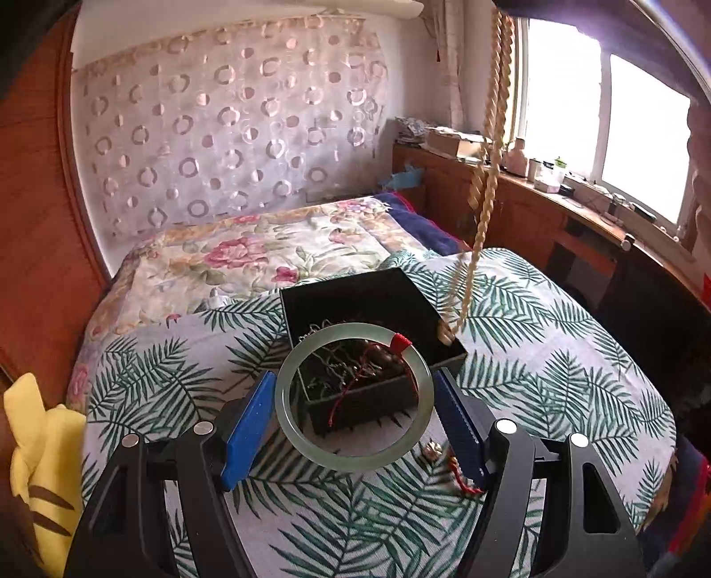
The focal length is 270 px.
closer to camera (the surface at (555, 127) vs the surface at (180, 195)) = surface at (555, 127)
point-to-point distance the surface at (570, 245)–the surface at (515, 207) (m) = 0.37
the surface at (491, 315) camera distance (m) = 0.31
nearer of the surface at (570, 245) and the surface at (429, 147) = surface at (570, 245)
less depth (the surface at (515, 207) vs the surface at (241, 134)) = surface at (515, 207)
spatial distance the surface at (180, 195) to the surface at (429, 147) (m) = 1.82
